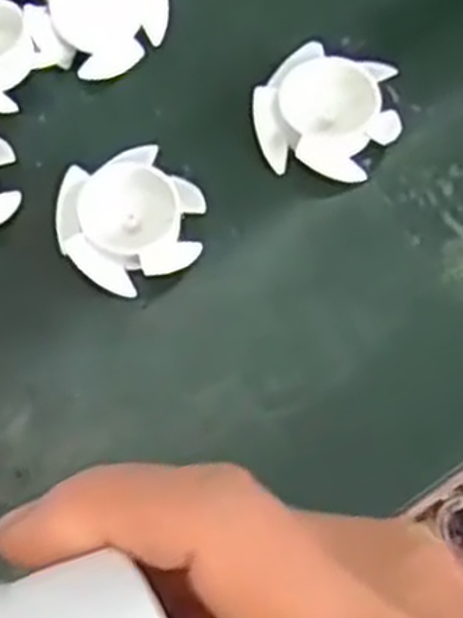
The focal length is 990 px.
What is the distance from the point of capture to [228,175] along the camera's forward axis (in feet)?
0.967

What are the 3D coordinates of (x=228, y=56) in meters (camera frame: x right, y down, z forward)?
(-0.002, -0.077, 0.311)

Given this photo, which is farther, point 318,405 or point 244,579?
point 318,405

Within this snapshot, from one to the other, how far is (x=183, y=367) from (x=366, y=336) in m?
0.052

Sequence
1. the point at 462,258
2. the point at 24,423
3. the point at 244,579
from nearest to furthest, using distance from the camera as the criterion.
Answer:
the point at 244,579
the point at 24,423
the point at 462,258

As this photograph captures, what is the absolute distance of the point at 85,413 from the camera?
271mm

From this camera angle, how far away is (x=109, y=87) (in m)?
0.303

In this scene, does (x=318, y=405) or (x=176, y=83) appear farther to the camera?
(x=176, y=83)

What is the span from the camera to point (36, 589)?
15.4 cm

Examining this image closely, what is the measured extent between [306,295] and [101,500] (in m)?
0.136

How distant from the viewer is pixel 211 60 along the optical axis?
1.014 feet

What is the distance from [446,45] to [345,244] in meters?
0.073

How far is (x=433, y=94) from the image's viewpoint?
1.009 ft

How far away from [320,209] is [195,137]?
43 millimetres

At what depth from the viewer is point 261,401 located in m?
0.276

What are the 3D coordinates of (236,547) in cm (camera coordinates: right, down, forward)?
(0.1, 3.7, 15.4)

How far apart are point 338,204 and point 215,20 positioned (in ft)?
0.238

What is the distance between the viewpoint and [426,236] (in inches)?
11.63

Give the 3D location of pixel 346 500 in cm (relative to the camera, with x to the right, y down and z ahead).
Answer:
(3.1, 5.2, 27.0)

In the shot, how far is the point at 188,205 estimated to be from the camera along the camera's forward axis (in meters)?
0.280

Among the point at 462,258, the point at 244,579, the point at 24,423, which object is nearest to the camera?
the point at 244,579

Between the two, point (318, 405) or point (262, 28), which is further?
point (262, 28)

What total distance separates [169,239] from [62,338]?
42 mm
